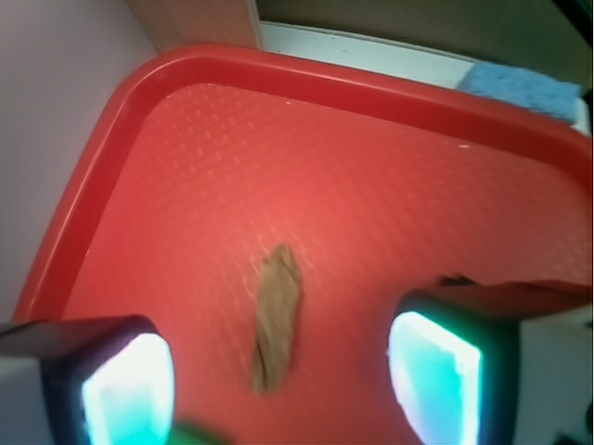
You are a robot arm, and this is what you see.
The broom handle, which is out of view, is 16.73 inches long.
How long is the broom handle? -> 16.73 inches
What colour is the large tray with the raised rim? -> Red
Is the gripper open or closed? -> It is open.
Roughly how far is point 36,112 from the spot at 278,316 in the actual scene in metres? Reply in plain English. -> About 0.160 metres, straight-line.
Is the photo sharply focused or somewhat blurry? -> The photo is somewhat blurry.
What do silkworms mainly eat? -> Silkworms mainly eat mulberry leaves.
